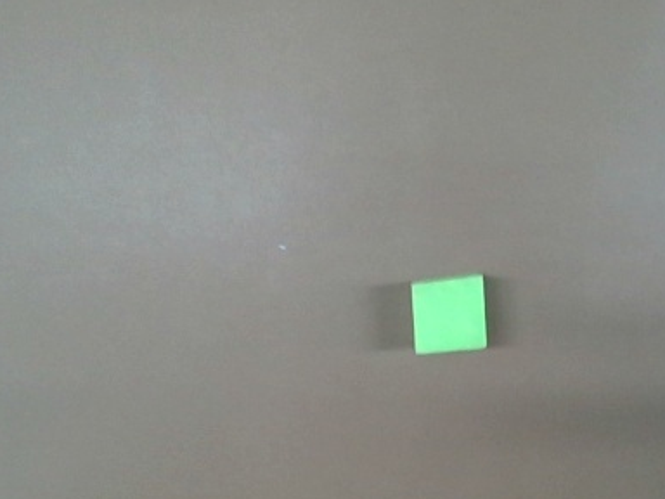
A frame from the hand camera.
> Considering only width, is the green cube at (449, 305) narrow enough to pass between fingers opened to 3 inches?
1: No
2: Yes
2
> Which direction must the green cube at (449, 305) be moved, horizontally, to be centred in the photograph?
1: left
2: right
1
